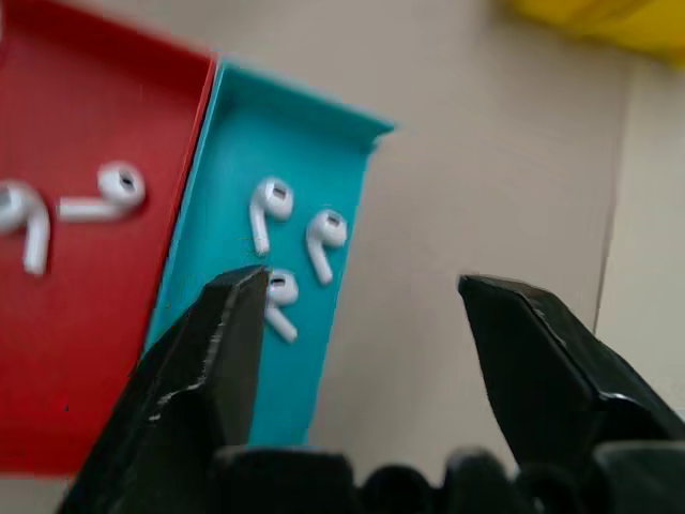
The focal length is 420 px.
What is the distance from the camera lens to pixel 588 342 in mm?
69

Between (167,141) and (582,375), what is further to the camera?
(167,141)

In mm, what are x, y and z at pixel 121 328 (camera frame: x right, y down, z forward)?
(-84, 27, 162)

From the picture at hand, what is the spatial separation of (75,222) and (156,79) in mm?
64

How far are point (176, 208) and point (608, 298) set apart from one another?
0.24 metres

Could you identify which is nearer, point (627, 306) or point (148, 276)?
point (148, 276)

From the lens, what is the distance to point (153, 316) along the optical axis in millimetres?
155

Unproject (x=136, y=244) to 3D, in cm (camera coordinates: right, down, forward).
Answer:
(-7.9, -0.5, 16.5)

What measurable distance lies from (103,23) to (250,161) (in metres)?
0.07

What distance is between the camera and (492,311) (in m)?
0.09

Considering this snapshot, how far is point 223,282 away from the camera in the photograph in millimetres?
83

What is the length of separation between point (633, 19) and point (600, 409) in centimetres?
24.5

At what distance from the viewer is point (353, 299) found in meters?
0.19

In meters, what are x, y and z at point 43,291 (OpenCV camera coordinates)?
(-0.109, 0.013, 0.154)

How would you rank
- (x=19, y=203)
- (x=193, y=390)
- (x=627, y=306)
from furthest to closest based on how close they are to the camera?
(x=627, y=306) → (x=19, y=203) → (x=193, y=390)

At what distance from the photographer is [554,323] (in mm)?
71

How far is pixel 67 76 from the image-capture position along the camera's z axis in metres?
0.16

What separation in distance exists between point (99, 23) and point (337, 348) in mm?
154

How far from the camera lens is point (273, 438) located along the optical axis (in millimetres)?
176

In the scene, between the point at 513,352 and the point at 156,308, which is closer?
the point at 513,352

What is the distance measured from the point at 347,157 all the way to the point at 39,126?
0.401 ft

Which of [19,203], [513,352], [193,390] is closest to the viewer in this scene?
[193,390]

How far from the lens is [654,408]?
0.197 feet
